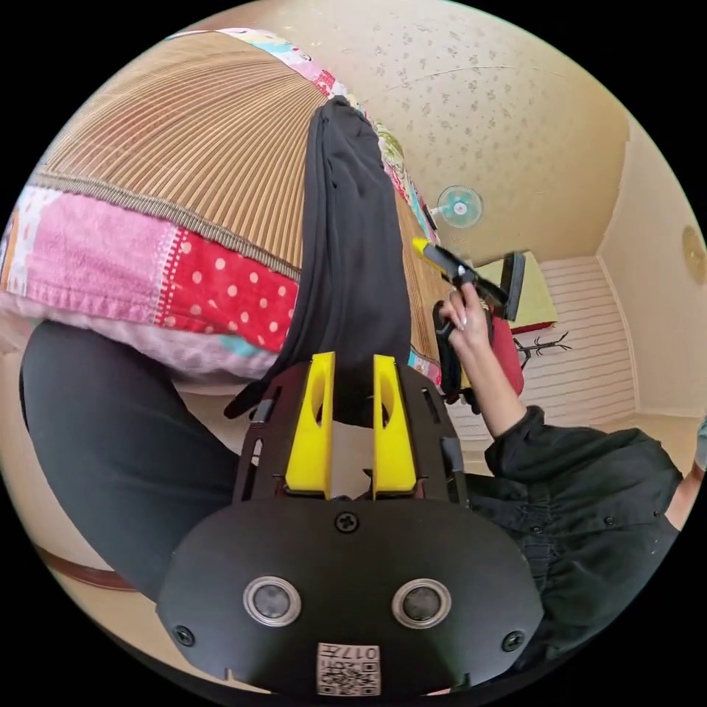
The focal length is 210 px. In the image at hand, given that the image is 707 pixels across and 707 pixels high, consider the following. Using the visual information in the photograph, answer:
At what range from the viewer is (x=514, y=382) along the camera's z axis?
2.351ft

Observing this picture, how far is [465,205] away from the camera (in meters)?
1.316

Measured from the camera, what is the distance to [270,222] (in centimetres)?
18.6

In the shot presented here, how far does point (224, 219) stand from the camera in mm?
140

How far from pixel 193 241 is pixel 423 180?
2.061 metres

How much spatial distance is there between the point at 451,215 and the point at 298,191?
71.26 inches

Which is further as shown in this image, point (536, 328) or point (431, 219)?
point (536, 328)

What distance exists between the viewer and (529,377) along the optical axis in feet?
7.135

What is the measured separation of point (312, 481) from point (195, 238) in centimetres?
19.2

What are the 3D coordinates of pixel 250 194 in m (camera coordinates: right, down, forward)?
(-0.115, -0.179, 0.163)

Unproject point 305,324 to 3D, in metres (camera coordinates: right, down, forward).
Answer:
(-0.057, -0.040, 0.223)

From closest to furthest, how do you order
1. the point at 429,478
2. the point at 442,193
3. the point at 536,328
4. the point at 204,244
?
the point at 429,478 < the point at 204,244 < the point at 442,193 < the point at 536,328

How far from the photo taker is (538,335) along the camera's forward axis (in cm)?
208.6

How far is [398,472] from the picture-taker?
65 millimetres

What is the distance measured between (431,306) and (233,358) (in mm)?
796

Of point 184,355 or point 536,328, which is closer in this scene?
point 184,355

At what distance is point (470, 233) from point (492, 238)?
336 mm

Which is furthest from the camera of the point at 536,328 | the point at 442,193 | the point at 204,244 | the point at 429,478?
the point at 536,328

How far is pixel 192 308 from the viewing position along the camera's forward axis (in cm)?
12.2

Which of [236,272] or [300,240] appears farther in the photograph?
[300,240]

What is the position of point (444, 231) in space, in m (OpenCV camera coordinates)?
(0.981, -1.451, 1.964)

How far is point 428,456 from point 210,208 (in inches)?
9.42

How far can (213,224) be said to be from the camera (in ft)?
0.427
